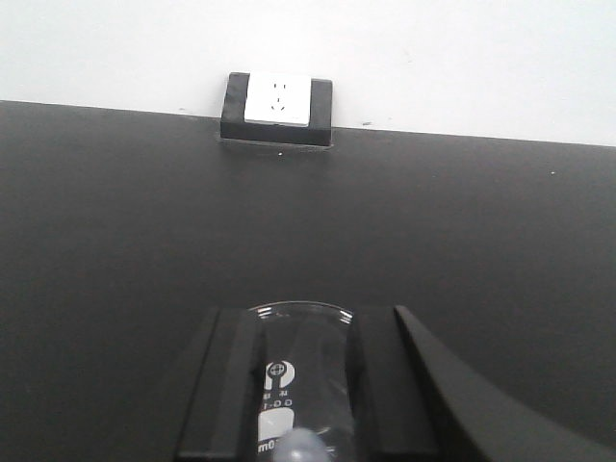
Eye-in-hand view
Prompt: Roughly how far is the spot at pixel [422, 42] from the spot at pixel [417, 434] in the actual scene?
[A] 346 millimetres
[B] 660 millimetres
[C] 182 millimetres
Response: [B]

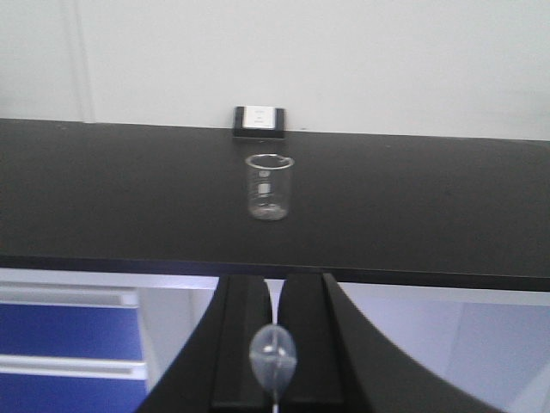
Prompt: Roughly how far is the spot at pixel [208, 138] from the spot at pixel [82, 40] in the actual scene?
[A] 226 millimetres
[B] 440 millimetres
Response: [B]

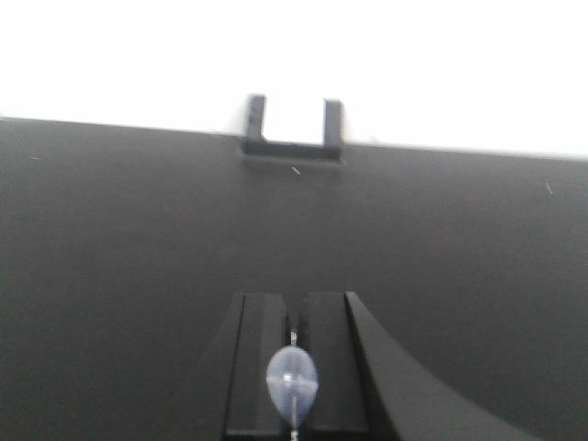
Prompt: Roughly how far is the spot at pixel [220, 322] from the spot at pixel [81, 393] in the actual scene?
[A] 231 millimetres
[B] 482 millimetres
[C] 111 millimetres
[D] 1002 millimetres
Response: [C]

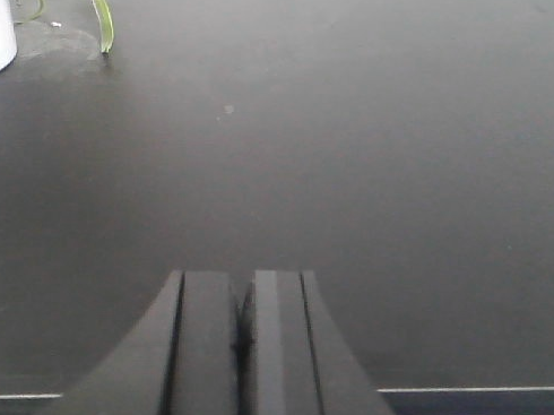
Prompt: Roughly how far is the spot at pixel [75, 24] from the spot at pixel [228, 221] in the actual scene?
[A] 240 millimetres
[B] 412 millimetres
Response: [B]

